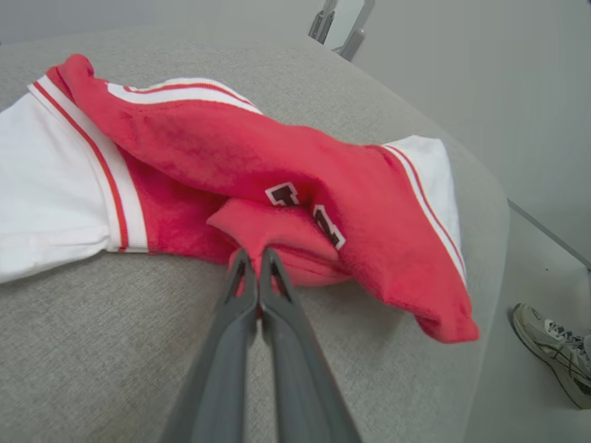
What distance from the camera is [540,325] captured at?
28.52 inches

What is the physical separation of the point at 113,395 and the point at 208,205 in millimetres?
100

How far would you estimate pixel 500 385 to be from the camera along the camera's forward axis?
2.108ft

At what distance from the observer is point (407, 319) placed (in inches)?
9.22

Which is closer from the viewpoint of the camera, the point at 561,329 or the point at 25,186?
the point at 25,186

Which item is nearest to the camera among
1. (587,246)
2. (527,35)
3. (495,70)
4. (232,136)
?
(232,136)

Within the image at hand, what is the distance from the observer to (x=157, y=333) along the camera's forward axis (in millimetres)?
150

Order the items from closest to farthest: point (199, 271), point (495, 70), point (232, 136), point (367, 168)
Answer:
point (232, 136), point (367, 168), point (199, 271), point (495, 70)

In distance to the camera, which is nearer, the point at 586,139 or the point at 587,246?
the point at 586,139

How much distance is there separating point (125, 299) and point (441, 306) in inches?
5.93

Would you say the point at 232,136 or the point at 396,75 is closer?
the point at 232,136

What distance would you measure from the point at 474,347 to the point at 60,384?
273mm

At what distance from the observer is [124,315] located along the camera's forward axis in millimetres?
148

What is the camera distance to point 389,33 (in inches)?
35.81

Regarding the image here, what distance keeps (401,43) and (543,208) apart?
2.046 ft

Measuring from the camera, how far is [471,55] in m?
0.819

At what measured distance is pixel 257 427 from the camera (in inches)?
5.84

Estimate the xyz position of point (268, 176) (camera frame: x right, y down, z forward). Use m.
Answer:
(-0.012, -0.020, 0.133)

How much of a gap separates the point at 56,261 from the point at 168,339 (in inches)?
2.66

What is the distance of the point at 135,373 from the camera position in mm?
136

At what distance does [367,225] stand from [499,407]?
0.705m

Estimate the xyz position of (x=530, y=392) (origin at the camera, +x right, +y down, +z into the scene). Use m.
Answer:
(0.493, 0.358, 0.669)

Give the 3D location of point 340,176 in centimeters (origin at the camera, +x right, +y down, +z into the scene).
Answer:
(2.0, -2.0, 13.8)
